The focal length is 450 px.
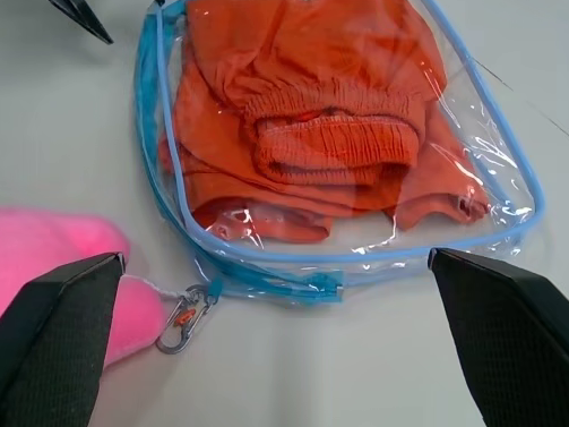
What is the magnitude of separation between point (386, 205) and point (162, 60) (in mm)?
166

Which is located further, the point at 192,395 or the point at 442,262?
the point at 192,395

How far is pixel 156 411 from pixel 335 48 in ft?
0.75

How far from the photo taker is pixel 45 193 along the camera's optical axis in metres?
0.23

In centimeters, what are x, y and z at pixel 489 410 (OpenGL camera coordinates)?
(3.6, -3.5, -7.9)

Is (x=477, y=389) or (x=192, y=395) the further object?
(x=192, y=395)

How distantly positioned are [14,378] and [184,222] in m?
0.16

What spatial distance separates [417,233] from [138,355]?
16.3cm

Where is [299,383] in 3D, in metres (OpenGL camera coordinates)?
(0.007, -0.080, -0.208)

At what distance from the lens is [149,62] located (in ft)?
0.94

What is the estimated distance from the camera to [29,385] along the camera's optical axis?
0.190 ft

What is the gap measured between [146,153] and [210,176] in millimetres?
43

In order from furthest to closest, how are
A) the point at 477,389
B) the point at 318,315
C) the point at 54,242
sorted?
1. the point at 318,315
2. the point at 54,242
3. the point at 477,389

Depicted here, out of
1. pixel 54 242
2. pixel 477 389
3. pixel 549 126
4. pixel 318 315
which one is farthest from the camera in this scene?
pixel 549 126

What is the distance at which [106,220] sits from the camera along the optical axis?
8.04 inches

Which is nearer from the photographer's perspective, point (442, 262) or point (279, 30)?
point (442, 262)

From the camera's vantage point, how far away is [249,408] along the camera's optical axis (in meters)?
0.20

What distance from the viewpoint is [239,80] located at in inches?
10.25

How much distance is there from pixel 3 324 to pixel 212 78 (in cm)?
22.3

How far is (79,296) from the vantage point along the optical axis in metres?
0.08

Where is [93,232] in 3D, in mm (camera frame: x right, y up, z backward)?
(-84, -8, -191)

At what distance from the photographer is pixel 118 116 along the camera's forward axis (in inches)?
10.42

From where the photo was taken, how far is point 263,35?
0.28 metres
